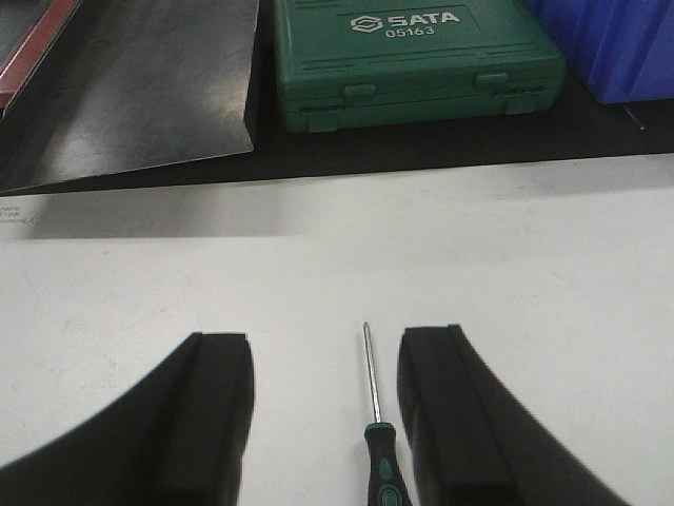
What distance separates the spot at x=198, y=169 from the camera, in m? About 0.663 metres.
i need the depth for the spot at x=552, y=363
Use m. 0.472 metres, roughly.
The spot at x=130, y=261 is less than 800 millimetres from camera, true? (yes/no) Yes
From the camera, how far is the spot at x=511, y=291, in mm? About 528 millimetres.
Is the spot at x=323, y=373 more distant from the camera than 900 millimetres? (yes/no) No
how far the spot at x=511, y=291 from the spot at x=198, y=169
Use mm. Close to 399 millimetres.
